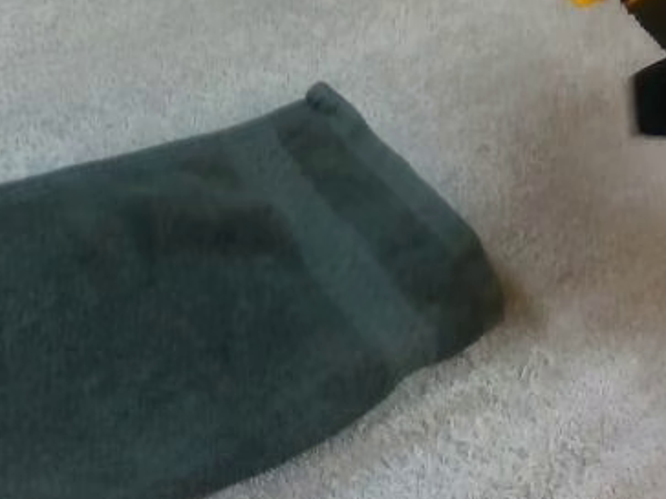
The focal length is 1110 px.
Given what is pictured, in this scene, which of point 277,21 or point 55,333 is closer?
point 55,333

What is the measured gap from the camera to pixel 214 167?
17.88 inches

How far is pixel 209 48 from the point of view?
0.496 metres

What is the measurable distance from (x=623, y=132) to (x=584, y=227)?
0.259 feet

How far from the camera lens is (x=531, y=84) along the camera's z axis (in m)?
0.580

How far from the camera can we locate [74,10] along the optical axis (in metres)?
0.475

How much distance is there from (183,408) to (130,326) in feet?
0.118

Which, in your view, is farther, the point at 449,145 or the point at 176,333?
the point at 449,145

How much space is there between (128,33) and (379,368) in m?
0.178

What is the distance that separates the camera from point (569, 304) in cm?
50.6

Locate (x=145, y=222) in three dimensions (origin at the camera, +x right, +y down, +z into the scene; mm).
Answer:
(-72, -10, 427)

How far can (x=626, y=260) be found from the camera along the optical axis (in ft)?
1.763

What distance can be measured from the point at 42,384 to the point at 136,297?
5.0cm

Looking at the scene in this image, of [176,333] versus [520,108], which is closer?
[176,333]

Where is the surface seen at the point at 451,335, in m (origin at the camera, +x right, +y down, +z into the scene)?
(0.049, 0.036, 0.465)

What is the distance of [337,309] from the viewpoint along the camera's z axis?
0.446 meters

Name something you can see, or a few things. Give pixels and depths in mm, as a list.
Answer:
- whole towel [94, 359]: 390 mm

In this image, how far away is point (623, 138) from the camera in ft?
1.928
